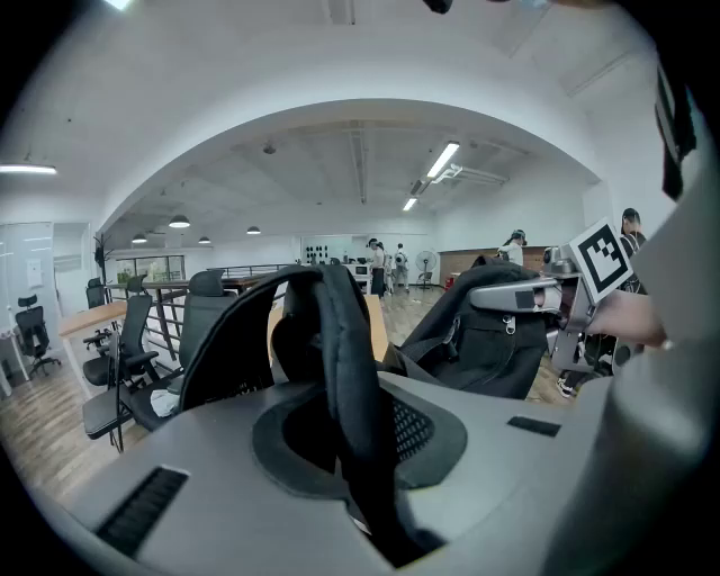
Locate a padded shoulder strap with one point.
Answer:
(343, 360)

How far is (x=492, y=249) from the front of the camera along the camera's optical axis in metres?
3.414

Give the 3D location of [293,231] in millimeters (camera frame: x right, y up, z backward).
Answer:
(-2479, 2174, -6086)

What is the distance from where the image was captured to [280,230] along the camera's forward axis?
19.812ft

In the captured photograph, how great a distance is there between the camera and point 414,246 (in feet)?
20.366

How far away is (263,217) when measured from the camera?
5885 mm

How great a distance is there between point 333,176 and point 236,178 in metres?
2.783

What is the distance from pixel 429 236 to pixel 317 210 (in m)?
4.397

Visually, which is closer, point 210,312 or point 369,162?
point 210,312

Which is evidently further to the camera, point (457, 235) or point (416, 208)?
point (416, 208)

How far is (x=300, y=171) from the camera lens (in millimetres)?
3985

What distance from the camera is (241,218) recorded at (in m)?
5.749

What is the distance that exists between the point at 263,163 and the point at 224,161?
958mm

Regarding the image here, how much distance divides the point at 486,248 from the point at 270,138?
17.876 feet

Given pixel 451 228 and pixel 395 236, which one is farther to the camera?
pixel 395 236

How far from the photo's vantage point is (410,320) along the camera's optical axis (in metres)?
3.279

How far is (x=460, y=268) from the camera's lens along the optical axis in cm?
506.9

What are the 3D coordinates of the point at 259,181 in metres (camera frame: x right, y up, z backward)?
(-2.942, 3.180, -4.165)
